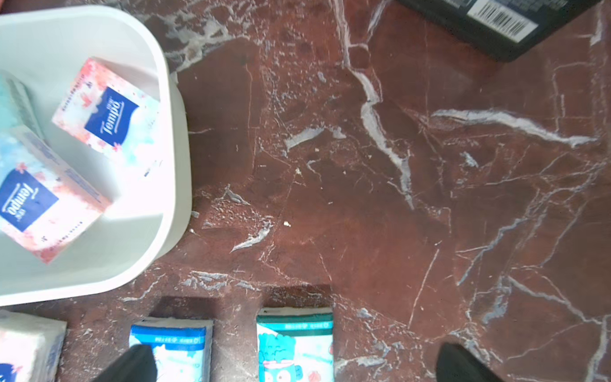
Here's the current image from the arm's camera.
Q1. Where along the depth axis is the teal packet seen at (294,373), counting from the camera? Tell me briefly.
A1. 20.0 cm.

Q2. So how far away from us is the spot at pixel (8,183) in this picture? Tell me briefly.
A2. Approximately 18.5 cm.

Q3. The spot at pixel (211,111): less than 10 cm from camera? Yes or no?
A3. no

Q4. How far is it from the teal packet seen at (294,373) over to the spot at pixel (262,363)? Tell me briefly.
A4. Close to 2.3 cm.

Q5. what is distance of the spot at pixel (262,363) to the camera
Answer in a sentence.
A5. It's roughly 20.2 cm from the lens.

